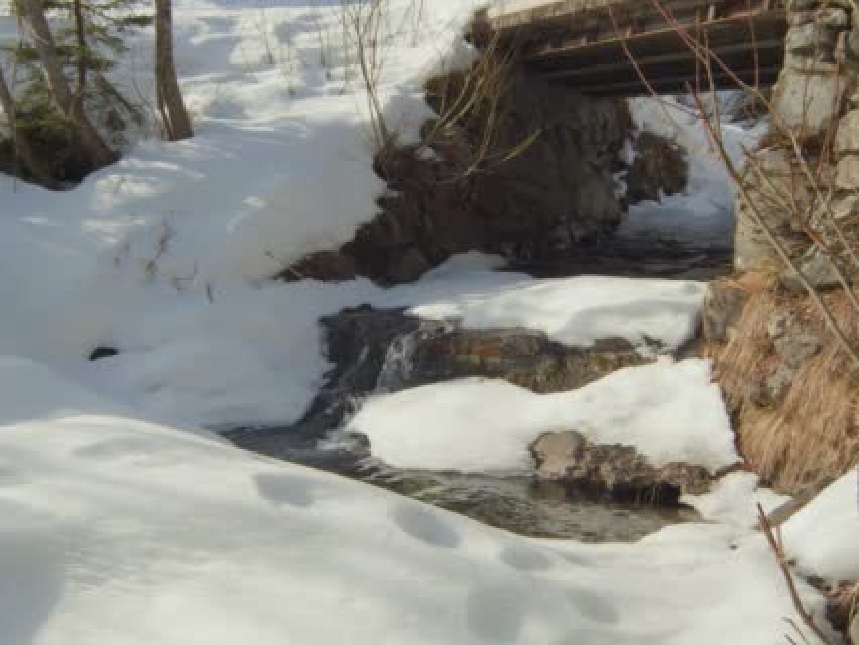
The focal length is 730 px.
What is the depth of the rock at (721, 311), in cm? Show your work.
Edge pixels: (733, 281), (707, 339)
Real size ≈ 38.7 cm
Size in pixels = sqrt((733 - 707)^2 + (339 - 281)^2) = 64 px
Distance from the camera = focal length * real size / size in pixels = 730 * 38.7 / 64 = 441.4 cm
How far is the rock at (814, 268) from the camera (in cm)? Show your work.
Edge pixels: (781, 273), (836, 273)
Real size ≈ 30.4 cm
Size in pixels = 836 - 781 = 55 px
Distance from the camera = focal length * real size / size in pixels = 730 * 30.4 / 55 = 403.5 cm
